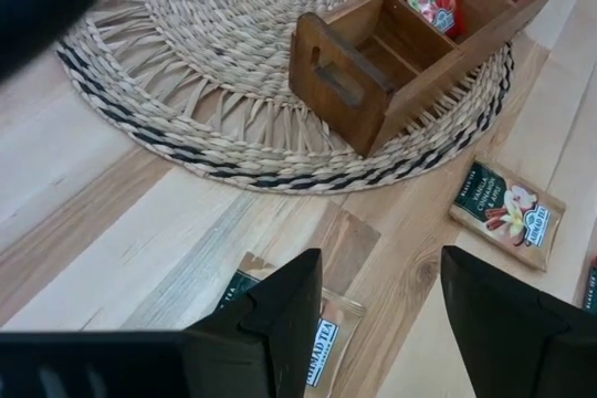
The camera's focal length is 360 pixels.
[request] Where does the cream sachet at (326, 331) sit laterally compared with the fingertips?
[reply] Best guess: 2.4 cm to the left.
[request] depth of the cream sachet at (326, 331)
[reply] About 19.6 cm.
[request] From the wrist camera's point of view, how high or low is the cream sachet at (326, 331) relative to the gripper's aim?
[reply] Jog 7.8 cm down.
